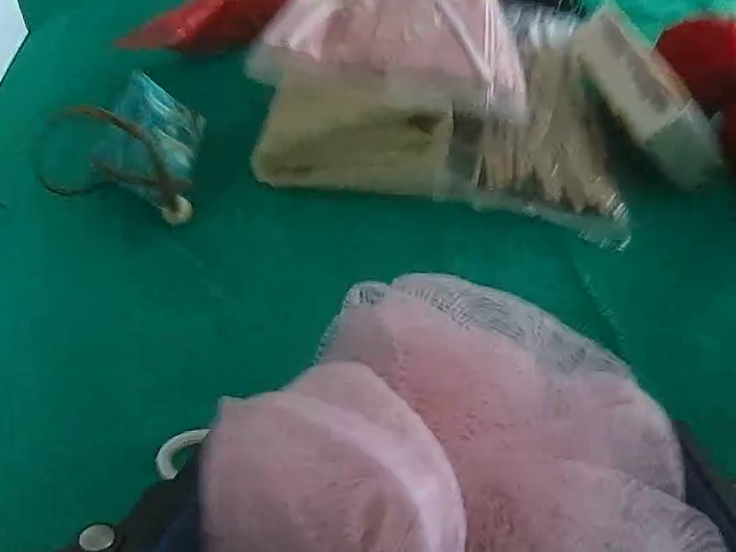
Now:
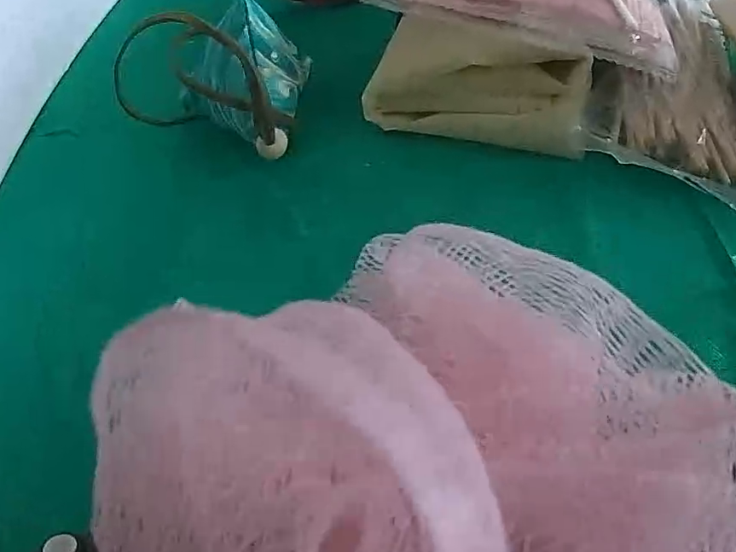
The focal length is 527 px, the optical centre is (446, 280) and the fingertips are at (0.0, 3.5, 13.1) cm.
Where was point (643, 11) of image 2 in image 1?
[499, 63]
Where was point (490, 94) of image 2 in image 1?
[365, 149]
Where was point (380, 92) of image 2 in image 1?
[267, 154]
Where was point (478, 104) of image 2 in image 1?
[355, 158]
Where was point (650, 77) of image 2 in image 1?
[505, 123]
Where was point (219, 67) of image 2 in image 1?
[124, 149]
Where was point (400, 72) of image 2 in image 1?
[283, 135]
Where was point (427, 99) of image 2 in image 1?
[309, 157]
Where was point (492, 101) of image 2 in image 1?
[367, 155]
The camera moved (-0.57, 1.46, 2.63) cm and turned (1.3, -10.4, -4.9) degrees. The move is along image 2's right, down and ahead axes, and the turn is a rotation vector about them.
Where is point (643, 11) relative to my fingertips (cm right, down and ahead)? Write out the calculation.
Match in image 1: (499, 63)
Lens distortion: too large to triangulate
Estimated depth: about 13.8 cm
Right of the camera: about 6.0 cm
Down from the camera: about -8.3 cm
From the fingertips = (right, down, depth) - fingertips = (6.0, -8.3, 13.8) - (0.0, 3.5, 13.1) = (6.0, -11.8, 0.7) cm
Between the fingers? no
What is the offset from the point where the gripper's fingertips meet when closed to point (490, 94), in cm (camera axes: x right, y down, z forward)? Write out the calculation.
Match in image 1: (365, 149)
Lens distortion: small
With the camera's turn undone = (365, 149) rotated by (-1.3, 10.4, 4.9) degrees = (472, 161)
Parallax in y = 161 - 94 = 67 px
Pixels from centre = 161 - 280 = -119 px
Depth = (focal length * move down - pixels from centre * move ahead) / parallax = (527 * 1.46 - (-119) * 2.63) / 67 = (769.42 - (-312.97)) / 67 = 1082.39 / 67 = 16.2 cm
Right of the camera: about 1.4 cm
Down from the camera: about -6.0 cm
From the fingertips = (right, down, depth) - fingertips = (1.4, -6.0, 16.2) - (0.0, 3.5, 13.1) = (1.4, -9.5, 3.1) cm
Between the fingers? no
